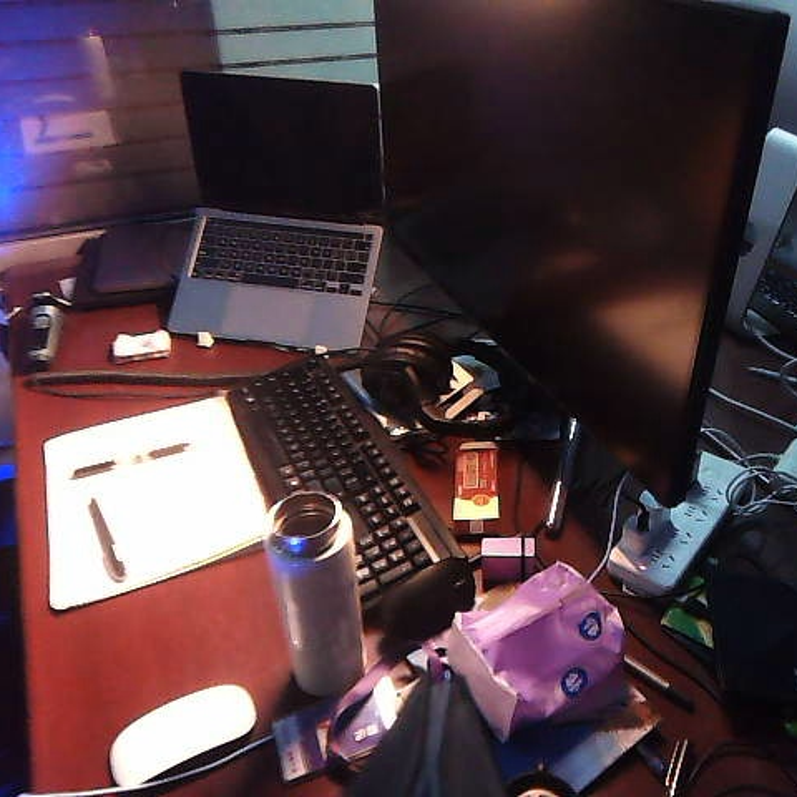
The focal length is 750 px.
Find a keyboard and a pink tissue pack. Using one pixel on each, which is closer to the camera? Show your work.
Keyboard: at (346, 455), depth ≈ 91.4 cm
Pink tissue pack: at (542, 650), depth ≈ 64.2 cm
Comparison: 64.2 < 91.4
Closer: pink tissue pack
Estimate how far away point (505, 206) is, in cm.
83.0
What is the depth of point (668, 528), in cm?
83.4
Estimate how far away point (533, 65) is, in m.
0.71
